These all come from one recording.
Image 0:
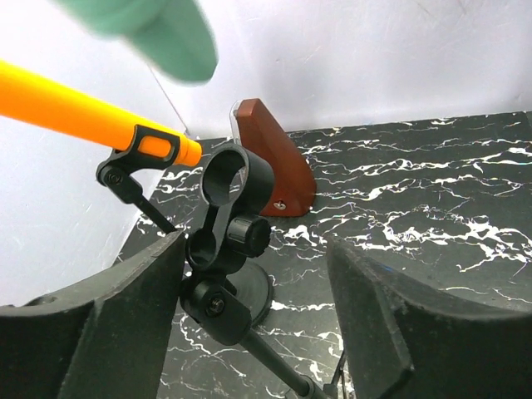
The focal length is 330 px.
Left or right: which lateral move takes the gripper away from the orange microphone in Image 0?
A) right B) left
A
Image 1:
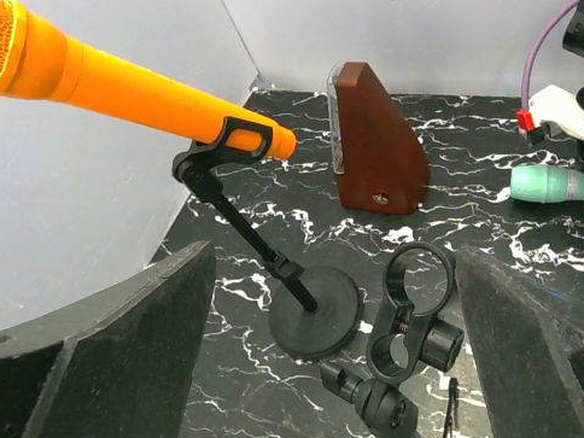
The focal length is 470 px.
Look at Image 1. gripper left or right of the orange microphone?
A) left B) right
B
